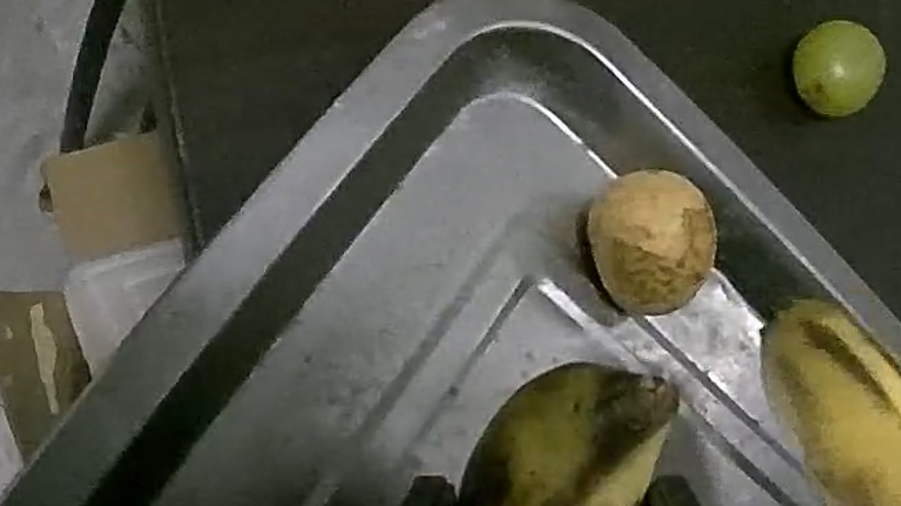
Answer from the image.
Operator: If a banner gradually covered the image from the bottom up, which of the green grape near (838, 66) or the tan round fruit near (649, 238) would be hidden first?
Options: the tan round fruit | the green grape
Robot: the tan round fruit
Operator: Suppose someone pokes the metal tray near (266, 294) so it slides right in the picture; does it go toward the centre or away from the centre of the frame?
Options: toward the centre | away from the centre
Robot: toward the centre
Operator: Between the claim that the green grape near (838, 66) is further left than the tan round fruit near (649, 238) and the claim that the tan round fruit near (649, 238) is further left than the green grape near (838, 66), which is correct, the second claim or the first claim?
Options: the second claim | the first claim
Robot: the second claim
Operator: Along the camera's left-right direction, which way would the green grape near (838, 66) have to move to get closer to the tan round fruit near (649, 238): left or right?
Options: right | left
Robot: left
